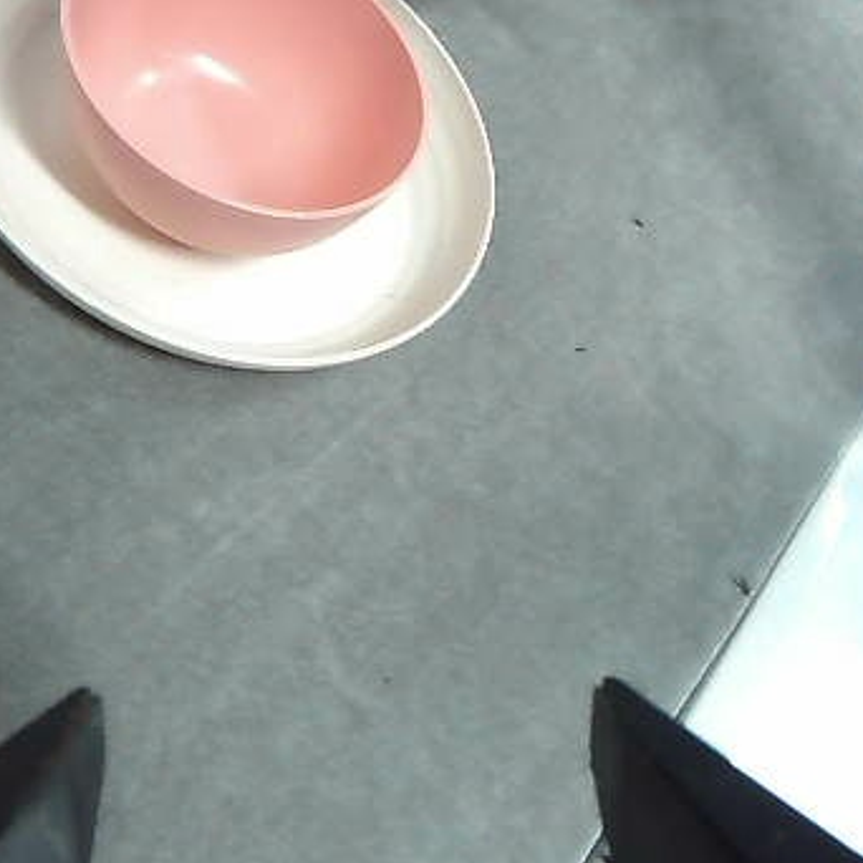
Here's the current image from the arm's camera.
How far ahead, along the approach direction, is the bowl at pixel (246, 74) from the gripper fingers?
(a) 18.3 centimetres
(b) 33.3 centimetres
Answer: b
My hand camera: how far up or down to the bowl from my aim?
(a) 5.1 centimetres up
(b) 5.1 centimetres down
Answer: a
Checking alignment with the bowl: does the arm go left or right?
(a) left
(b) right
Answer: a
